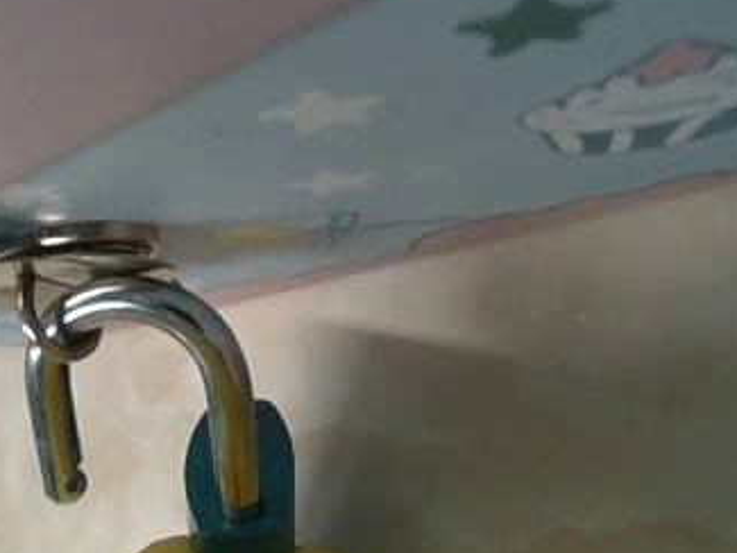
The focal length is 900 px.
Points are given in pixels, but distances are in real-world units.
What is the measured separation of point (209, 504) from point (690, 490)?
0.148 feet

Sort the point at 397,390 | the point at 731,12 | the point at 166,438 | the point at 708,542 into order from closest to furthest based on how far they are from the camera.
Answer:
the point at 731,12
the point at 708,542
the point at 397,390
the point at 166,438

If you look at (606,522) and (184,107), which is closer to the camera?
(184,107)

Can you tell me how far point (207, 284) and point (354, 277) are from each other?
18 mm

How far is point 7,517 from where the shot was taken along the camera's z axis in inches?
6.34

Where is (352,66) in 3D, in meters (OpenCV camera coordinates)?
(-0.001, -0.012, 0.052)

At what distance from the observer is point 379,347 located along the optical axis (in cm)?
10.8

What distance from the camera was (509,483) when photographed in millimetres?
96

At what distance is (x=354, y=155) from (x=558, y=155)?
17 millimetres

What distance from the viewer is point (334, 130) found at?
6.1 centimetres

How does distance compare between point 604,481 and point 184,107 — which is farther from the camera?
point 604,481

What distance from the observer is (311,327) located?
0.380 ft

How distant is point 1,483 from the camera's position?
0.536 feet

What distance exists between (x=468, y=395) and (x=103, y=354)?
71 mm

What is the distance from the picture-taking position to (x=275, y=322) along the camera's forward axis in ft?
0.392

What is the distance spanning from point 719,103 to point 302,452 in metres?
0.069

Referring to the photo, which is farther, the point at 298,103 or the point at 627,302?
the point at 627,302

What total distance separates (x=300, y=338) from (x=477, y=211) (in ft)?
0.126

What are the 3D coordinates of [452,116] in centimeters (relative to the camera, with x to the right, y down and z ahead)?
(0.5, -1.1, 6.2)

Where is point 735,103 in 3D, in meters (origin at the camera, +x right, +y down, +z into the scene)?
(0.025, -0.012, 0.065)

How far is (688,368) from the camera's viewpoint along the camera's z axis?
86 mm

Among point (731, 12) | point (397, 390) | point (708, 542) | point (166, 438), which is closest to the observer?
point (731, 12)

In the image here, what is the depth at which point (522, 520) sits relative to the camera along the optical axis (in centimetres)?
9.5
